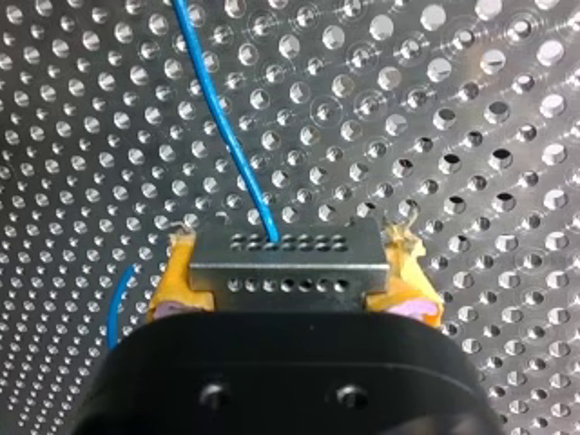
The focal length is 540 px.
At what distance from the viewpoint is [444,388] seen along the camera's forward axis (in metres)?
0.076

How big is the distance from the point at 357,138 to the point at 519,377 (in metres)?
0.152

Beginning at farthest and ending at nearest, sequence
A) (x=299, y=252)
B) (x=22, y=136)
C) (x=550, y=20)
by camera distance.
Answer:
(x=22, y=136)
(x=550, y=20)
(x=299, y=252)

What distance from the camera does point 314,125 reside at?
24.9 centimetres

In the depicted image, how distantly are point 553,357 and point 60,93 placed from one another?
0.285 metres

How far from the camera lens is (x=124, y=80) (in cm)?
27.1

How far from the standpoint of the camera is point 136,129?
0.284m

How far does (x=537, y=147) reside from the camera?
22.1 centimetres

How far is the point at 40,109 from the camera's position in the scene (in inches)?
11.82

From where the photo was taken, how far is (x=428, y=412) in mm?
72

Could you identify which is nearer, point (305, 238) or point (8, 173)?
point (305, 238)

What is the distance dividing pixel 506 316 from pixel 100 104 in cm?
23.3

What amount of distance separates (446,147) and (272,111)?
0.080 metres

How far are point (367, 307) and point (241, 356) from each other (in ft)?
0.141

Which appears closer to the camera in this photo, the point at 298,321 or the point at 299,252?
the point at 298,321

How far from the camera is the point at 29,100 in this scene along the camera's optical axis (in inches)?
11.72

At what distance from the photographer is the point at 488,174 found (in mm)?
234

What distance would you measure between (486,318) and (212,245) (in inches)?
7.52

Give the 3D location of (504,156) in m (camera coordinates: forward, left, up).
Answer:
(0.230, -0.090, 0.026)

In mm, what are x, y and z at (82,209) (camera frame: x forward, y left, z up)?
(326, 125, 5)

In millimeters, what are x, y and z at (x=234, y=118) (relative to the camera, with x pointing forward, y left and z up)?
(261, 27, 47)

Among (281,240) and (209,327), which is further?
(281,240)

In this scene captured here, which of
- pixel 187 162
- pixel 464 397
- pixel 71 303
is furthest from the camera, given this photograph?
pixel 71 303
